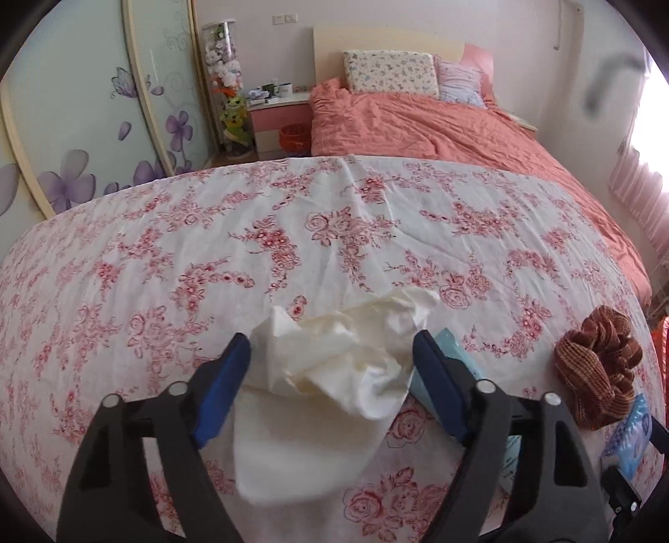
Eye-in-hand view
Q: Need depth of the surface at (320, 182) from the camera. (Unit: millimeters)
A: 223
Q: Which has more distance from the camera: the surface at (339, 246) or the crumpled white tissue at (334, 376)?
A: surface at (339, 246)
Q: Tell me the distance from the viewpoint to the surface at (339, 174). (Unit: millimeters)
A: 229
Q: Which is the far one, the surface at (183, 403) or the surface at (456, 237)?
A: surface at (456, 237)
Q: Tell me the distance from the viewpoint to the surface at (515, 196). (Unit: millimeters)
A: 220
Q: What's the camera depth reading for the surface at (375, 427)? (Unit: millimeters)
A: 96
